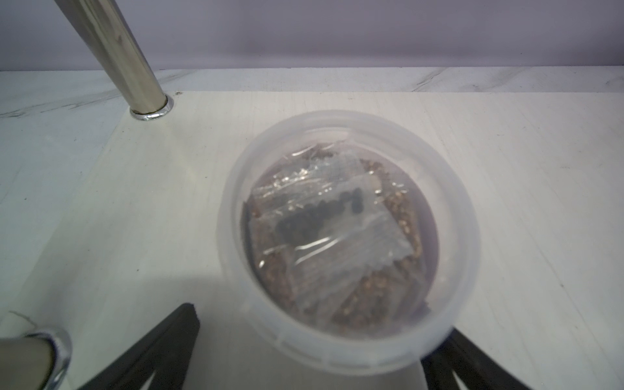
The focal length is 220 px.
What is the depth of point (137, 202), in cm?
12.9
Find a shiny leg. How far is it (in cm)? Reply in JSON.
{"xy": [135, 67], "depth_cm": 14.3}
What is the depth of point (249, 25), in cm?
31.5
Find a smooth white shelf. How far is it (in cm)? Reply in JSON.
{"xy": [506, 168], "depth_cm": 15.4}
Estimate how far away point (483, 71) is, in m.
0.347
